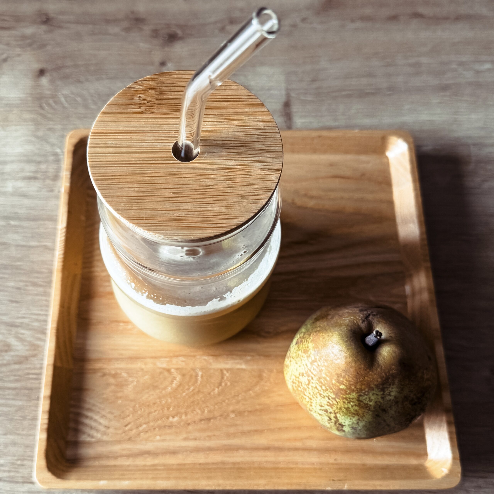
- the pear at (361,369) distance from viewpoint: 39.7cm
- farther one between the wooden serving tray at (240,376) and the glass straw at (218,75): the wooden serving tray
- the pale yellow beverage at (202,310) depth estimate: 41.6cm
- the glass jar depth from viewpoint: 39.4cm
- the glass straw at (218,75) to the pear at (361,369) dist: 16.0cm
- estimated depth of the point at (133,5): 58.5cm
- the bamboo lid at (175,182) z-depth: 35.9cm
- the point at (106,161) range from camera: 36.2cm
